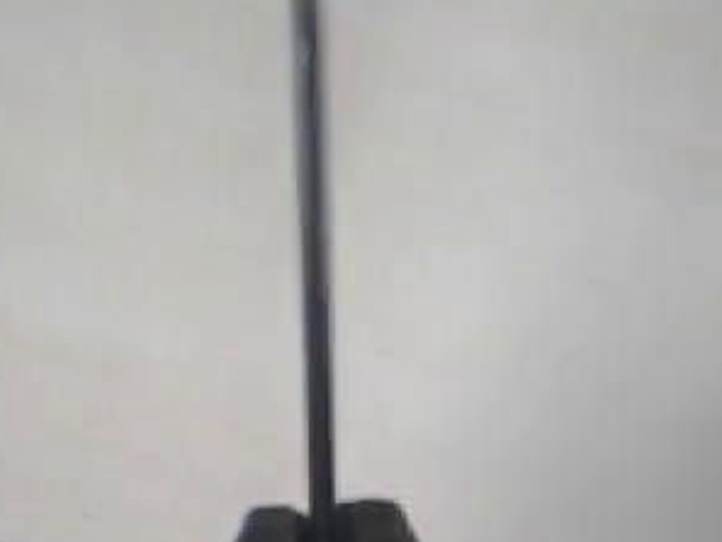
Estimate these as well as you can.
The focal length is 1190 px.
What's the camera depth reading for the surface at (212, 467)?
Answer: 18.1 centimeters
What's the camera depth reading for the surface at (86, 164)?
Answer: 16.0 centimeters
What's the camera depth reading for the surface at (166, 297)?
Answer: 16.9 centimeters
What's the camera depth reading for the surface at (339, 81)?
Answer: 15.5 centimeters
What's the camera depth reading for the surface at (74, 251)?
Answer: 16.5 centimeters
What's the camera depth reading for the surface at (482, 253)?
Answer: 16.6 centimeters
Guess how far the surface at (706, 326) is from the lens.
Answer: 17.2 centimeters
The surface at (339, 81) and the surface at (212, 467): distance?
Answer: 6.4 centimeters
